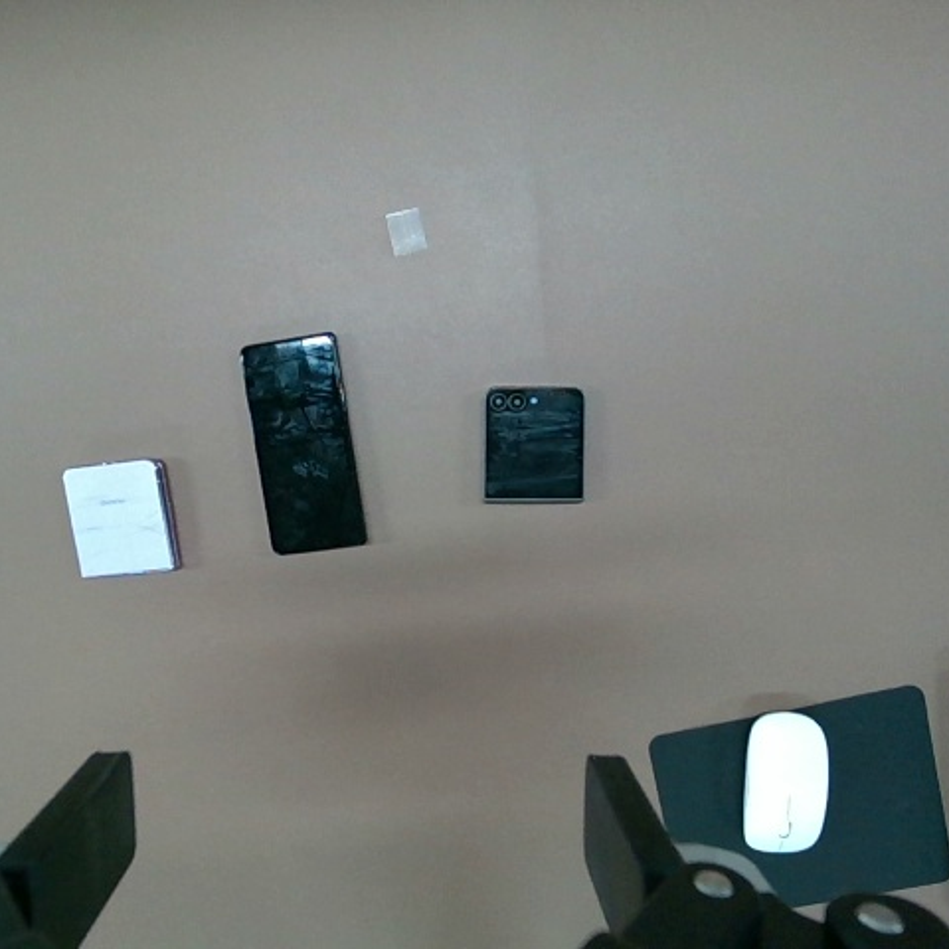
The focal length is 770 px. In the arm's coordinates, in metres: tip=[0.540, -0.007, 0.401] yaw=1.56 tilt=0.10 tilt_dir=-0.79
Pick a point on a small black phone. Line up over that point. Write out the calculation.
Small black phone: pixel (295, 394)
Going straight down, the gripper lands at: (436, 477)
Gap right in the image ≈ -0.101 m
Gap up in the image ≈ 0.064 m
Image right, in the arm's axes = (cos(yaw), sin(yaw)) = (cos(1.56), sin(1.56)) = (0.011, 1.000)
Image up, in the arm's axes = (-sin(yaw), cos(yaw)) = (-1.000, 0.011)
Move = gap right · image right + gap up · image up = -0.101 · (0.011, 1.000) + 0.064 · (-1.000, 0.011) = (-0.065, -0.100) m
Target = tip + move = (0.540, -0.007) + (-0.065, -0.100) = (0.475, -0.107) m
Length of the move = √((-0.065)² + (-0.100)²) = 0.119 m
Lined up before moving (within 0.02 m)? 0.119 ≥ 0.02, so no
